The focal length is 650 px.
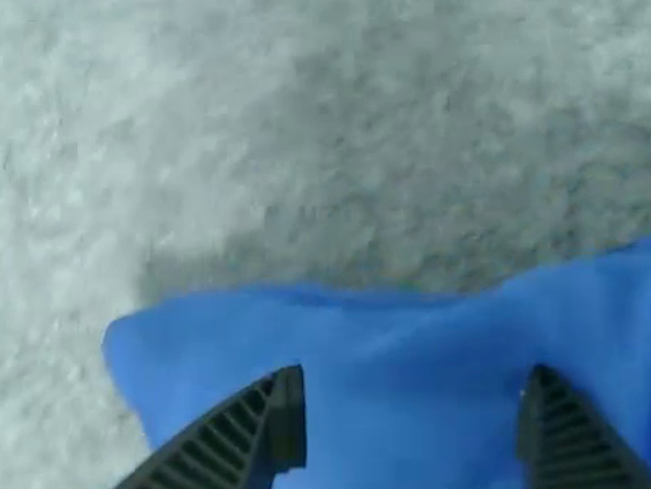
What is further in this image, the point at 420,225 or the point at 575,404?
the point at 420,225

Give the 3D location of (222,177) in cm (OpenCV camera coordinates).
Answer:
(-3.1, -2.0, 19.8)

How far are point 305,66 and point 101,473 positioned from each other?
14.1cm

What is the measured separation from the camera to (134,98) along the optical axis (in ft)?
0.656

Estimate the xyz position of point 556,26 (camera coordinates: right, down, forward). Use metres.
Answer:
(0.066, -0.062, 0.186)

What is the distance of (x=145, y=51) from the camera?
0.199 m

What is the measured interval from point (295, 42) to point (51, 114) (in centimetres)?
7.8

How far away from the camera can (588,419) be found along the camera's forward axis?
10.7 centimetres

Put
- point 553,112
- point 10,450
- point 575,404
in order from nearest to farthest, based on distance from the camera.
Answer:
point 575,404, point 553,112, point 10,450

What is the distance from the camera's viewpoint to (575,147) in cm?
18.7

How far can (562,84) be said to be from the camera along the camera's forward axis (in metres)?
0.187

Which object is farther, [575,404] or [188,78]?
[188,78]

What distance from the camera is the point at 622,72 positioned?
185mm

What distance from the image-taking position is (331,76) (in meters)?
0.193

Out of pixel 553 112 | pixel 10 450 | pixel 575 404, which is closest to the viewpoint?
pixel 575 404

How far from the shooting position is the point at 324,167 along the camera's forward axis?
0.194 m

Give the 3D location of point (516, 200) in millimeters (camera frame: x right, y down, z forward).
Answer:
(56, -13, 189)

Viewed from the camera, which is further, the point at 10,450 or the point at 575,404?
the point at 10,450

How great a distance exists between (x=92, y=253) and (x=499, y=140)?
128 mm

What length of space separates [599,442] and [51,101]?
0.179 m

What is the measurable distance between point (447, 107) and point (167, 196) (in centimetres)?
8.8

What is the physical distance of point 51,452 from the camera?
206 millimetres

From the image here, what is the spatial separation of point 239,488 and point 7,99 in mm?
160
